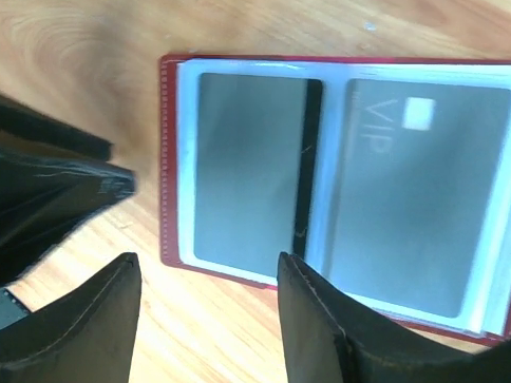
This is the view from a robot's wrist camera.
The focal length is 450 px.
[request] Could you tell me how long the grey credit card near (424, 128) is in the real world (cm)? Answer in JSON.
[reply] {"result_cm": 8.3}
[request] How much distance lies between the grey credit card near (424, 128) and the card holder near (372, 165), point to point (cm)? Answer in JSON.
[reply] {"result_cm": 2.2}
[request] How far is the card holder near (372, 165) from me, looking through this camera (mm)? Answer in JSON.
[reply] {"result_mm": 170}
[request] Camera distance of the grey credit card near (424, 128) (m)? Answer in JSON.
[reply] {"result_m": 0.159}
